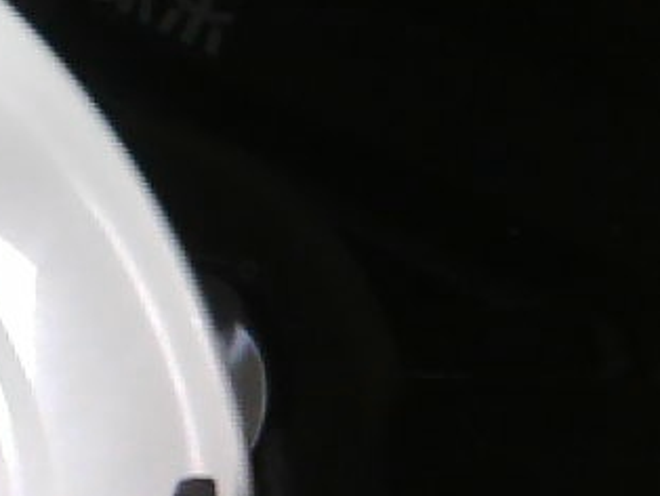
[INFO] distance from camera to the surface at (465, 473): 0.185 m
[INFO] viewer distance to the surface at (343, 255): 0.190 m
[INFO] depth at the surface at (427, 97): 0.188 m
[INFO] the surface at (289, 400) depth from viewpoint: 0.188 m
